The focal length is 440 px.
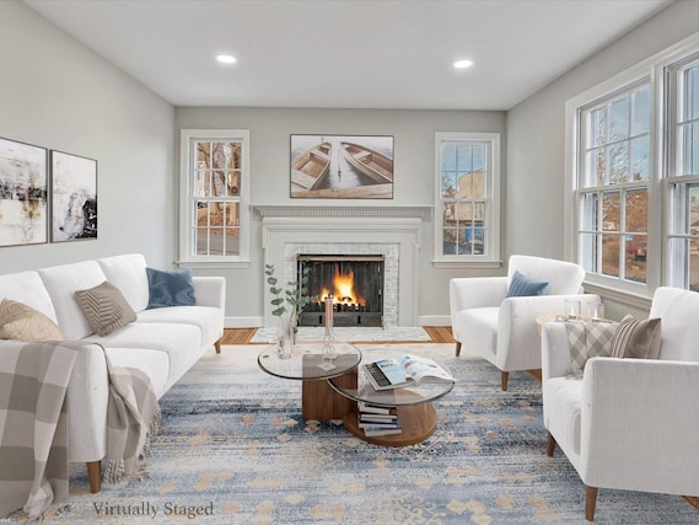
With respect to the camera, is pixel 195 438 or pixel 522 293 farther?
pixel 522 293

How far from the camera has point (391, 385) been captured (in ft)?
7.45

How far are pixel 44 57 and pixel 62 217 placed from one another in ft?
3.53

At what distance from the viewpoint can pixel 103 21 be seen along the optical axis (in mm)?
3045

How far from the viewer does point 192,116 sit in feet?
16.8

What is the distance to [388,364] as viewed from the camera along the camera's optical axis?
8.26ft

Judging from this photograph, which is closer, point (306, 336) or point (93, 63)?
point (93, 63)

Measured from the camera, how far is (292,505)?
1877 millimetres

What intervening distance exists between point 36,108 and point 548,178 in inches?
166

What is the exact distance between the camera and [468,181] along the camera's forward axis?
5357 millimetres

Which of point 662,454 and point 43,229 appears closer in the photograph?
point 662,454

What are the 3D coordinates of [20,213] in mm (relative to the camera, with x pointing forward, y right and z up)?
(2821, -2077, 310)

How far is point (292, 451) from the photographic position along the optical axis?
232 cm

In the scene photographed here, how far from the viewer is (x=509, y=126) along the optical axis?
5.17m

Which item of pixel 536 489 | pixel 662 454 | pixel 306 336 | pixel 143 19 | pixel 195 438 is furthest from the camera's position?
pixel 306 336

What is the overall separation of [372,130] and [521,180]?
5.86ft

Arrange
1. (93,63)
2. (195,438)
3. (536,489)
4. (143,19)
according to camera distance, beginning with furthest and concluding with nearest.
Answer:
(93,63)
(143,19)
(195,438)
(536,489)

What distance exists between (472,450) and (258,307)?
343 cm

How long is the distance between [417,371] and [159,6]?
2754 mm

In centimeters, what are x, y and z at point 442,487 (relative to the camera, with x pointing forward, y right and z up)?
(199, 43, -102)

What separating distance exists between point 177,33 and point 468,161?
3.48 meters

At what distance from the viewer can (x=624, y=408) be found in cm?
165

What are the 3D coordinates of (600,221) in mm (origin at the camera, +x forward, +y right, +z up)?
(3622, 2092, 337)
